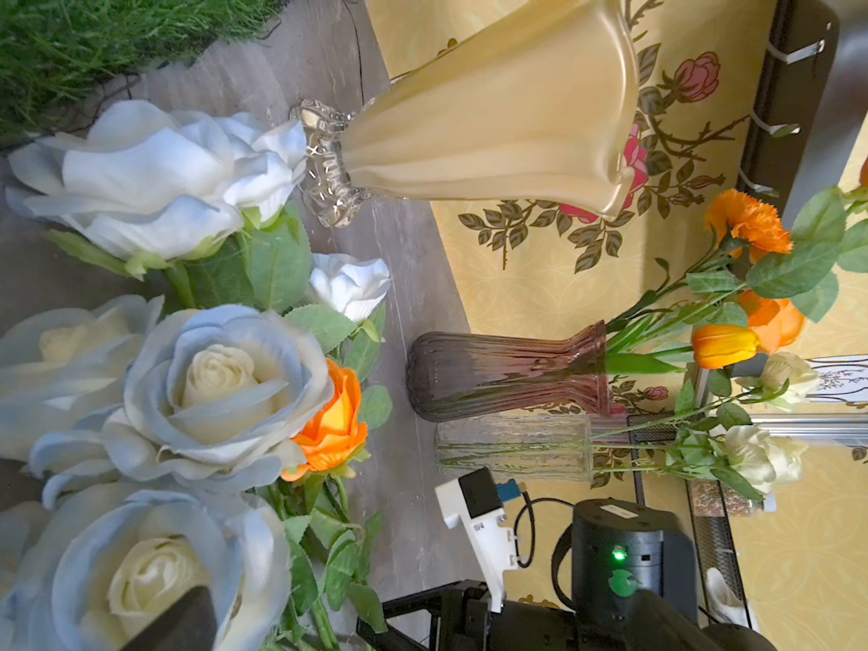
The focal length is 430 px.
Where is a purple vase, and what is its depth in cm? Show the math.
Pixel: (472, 375)
Edges: (505, 337), (509, 409)
Size in the image = √((509 - 505)² + (409 - 337)²) = 72 px
Actual size ≈ 7.6 cm
Depth = focal length · actual size / size in the image = 430 · 7.6 / 72 = 45.4 cm
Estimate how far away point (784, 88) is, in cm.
38.6
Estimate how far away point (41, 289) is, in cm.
17.0
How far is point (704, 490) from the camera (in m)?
0.717
